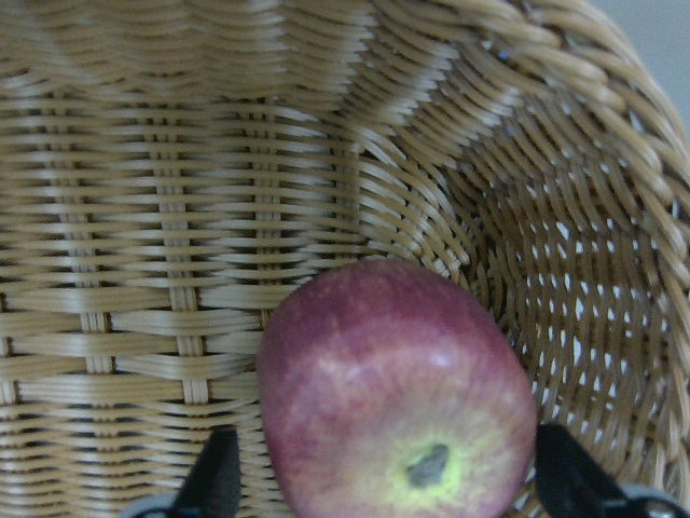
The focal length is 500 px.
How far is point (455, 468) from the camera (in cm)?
12.4
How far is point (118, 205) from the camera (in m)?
0.169
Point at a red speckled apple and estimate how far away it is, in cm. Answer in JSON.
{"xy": [399, 404], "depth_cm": 11.9}
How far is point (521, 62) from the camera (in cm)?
11.7
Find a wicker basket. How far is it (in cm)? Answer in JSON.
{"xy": [205, 153], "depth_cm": 17.1}
